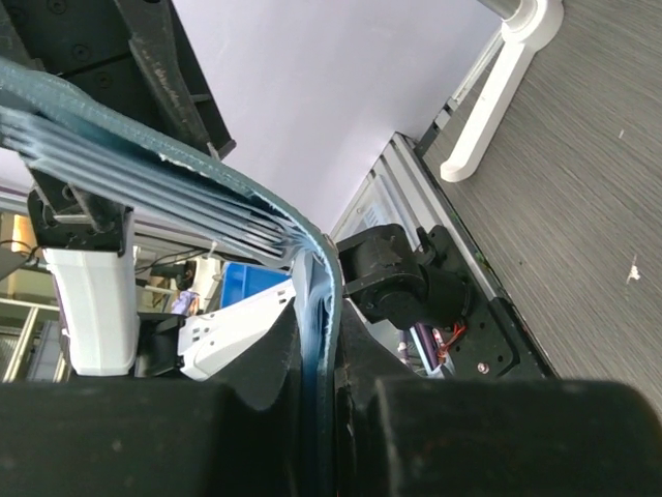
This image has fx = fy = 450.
What's the camera depth reading for the spot at <659, 98>?
(A) 35.6 cm
(B) 18.7 cm
(C) 9.8 cm
A
Depth of the spot at <649, 279> from the viewer?
(A) 7.7 cm
(B) 33.2 cm
(C) 12.5 cm
(D) 20.3 cm
B
Give me the range from the camera to the spot at <56, 245>.
(A) 14.9 cm
(B) 7.2 cm
(C) 30.8 cm
C
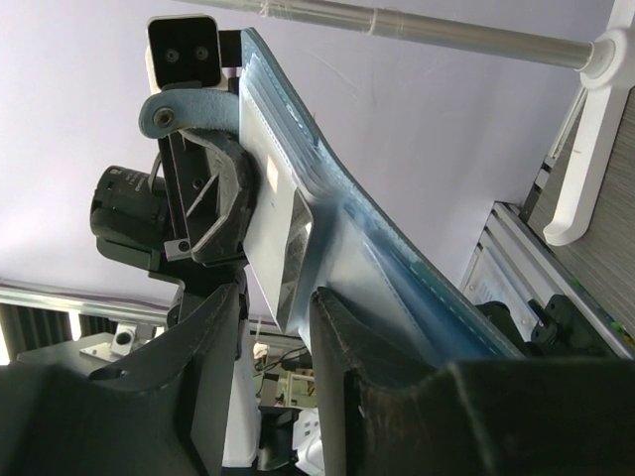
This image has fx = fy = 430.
What's the camera depth reading for the spot at <572, 336>?
(A) 97.8 cm
(B) 212.3 cm
(C) 460.7 cm
(D) 45.1 cm
D
Depth of the spot at <64, 209> from the viewer?
(A) 65.6 cm
(B) 138.9 cm
(C) 294.0 cm
A
Give me the range from the camera to the spot at <358, 199>.
(A) 12.7 cm
(B) 18.7 cm
(C) 27.6 cm
A
